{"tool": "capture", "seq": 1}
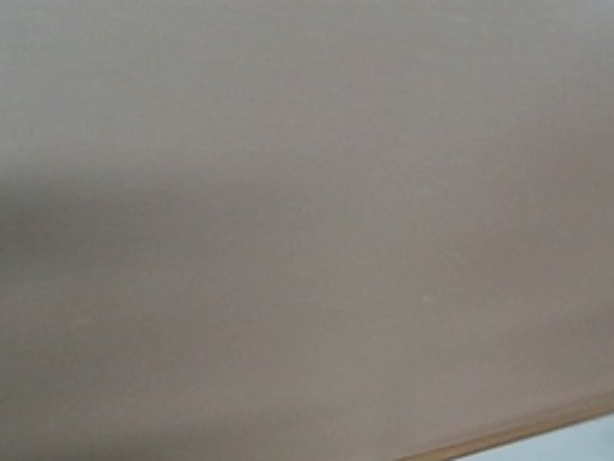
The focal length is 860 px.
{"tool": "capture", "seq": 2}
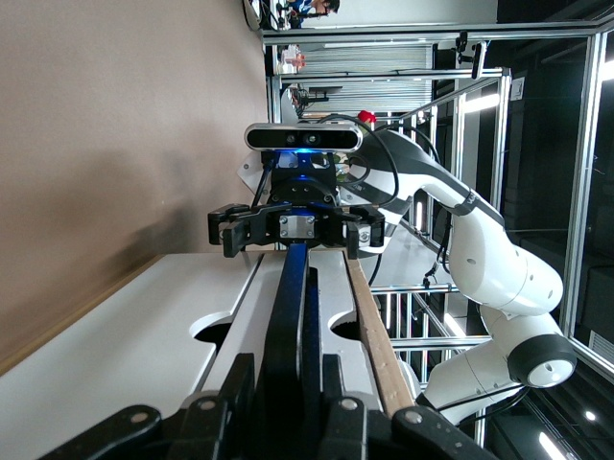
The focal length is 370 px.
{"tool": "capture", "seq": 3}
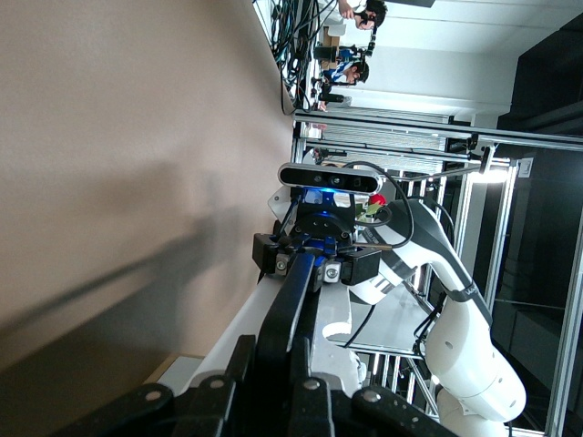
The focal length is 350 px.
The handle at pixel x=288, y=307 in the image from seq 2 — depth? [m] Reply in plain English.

About 0.164 m from the camera.

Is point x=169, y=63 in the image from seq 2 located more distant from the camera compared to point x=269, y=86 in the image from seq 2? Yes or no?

no

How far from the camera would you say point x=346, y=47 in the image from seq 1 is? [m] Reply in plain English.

That's 0.337 m.

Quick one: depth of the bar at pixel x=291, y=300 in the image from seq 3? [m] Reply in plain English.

About 0.170 m from the camera.

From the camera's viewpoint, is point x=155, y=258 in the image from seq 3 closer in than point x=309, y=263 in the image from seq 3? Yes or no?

no

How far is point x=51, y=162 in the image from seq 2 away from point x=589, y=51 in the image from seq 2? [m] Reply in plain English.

They're about 1.681 m apart.

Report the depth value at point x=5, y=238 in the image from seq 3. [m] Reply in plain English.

The camera is 0.192 m from point x=5, y=238 in the image from seq 3.

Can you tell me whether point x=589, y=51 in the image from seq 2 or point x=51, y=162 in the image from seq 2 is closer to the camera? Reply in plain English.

It's point x=51, y=162 in the image from seq 2.

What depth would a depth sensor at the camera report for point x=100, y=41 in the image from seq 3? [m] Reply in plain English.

The camera is 0.249 m from point x=100, y=41 in the image from seq 3.

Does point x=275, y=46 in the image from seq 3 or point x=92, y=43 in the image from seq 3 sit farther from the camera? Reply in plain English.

Point x=275, y=46 in the image from seq 3 is more distant.

